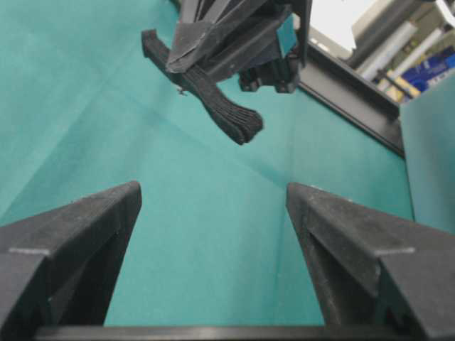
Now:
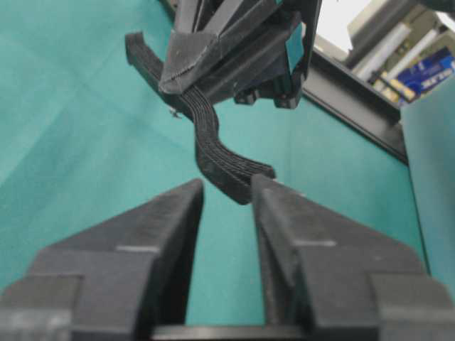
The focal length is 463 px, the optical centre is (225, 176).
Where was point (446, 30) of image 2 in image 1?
[452, 29]
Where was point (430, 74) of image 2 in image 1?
[435, 72]
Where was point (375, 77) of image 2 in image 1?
[381, 75]
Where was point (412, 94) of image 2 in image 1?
[417, 93]
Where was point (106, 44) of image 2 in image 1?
[126, 43]
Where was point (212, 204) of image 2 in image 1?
[222, 190]
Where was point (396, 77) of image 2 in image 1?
[401, 76]
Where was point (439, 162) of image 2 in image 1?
[433, 156]
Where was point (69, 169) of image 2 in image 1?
[96, 155]
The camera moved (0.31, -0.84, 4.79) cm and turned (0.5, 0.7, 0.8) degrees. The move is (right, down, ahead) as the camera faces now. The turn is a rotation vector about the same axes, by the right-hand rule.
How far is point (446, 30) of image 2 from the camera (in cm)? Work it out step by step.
Same point in image 1: (452, 29)
Lens distortion: small
Corrected for the turn = (452, 29) rotated by (-0.5, -0.7, -0.8) degrees = (442, 31)
Disparity in x = 442 - 446 = -4 px, too small to triangulate
Depth by eye: about 234.1 cm
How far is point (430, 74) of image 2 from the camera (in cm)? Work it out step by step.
Same point in image 1: (435, 72)
Lens distortion: small
Corrected for the turn = (435, 72) rotated by (-0.5, -0.7, -0.8) degrees = (426, 74)
Disparity in x = 426 - 430 = -4 px, too small to triangulate
Depth by eye: about 247.7 cm
